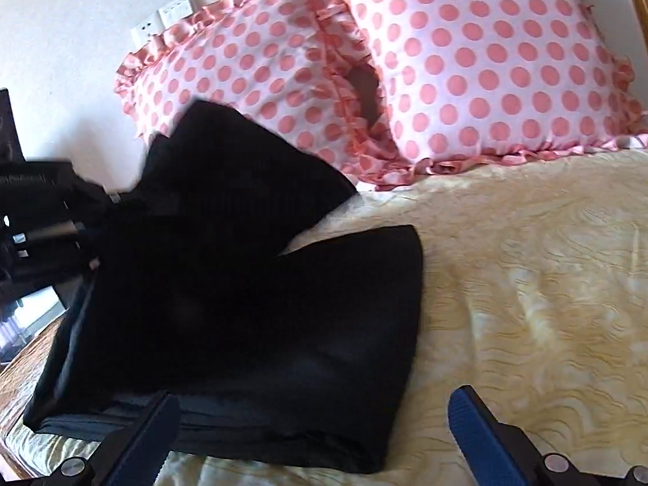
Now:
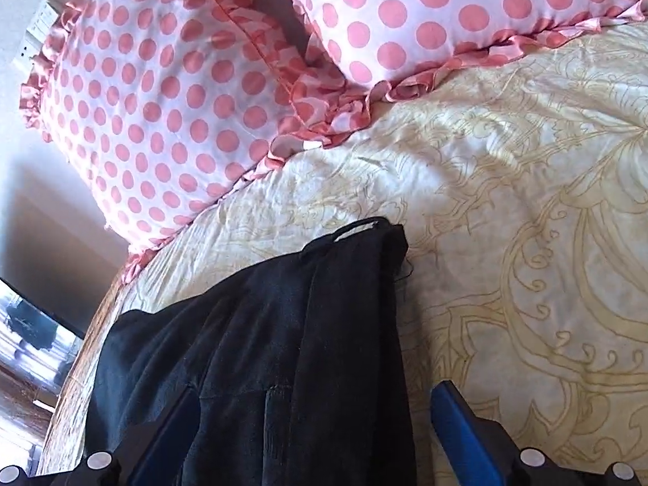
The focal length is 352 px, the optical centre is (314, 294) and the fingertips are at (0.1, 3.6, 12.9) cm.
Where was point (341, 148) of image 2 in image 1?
[388, 192]
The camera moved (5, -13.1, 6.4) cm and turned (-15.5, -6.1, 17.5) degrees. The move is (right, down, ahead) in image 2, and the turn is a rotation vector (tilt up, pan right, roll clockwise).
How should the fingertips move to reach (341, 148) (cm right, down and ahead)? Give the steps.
In image 1: (388, 192)
Lens distortion: small
Corrected for the turn = (388, 192) rotated by (15.5, 6.1, -17.5) degrees = (385, 46)
Parallax in y = 46 - 148 = -102 px
Pixels from centre = 46 - 294 = -248 px
Depth = (focal length × move down - pixels from centre × move ahead) / parallax = (352 × (-13.1) - (-248) × 6.4) / (-102) = (-4611.2 - (-1587.2)) / (-102) = -3024 / (-102) = 29.6 cm
Right of the camera ≈ 2.4 cm
Down from the camera ≈ -13.1 cm
Offset = (right, down, depth) - fingertips = (2.4, -13.1, 29.6) - (0.1, 3.6, 12.9) = (2.3, -16.7, 16.7) cm
Between the fingers? no
